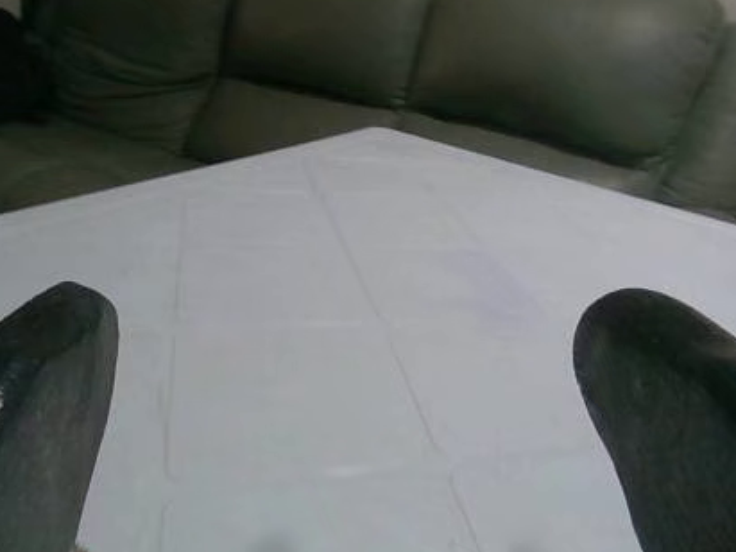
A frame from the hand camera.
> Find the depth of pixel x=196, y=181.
Approximately 56.7 centimeters
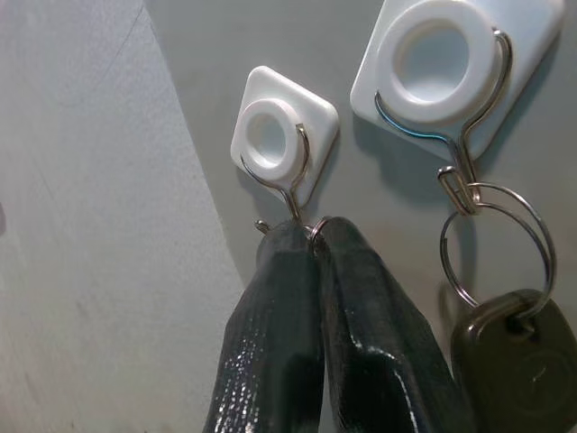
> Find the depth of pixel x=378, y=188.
Approximately 10.7 centimeters
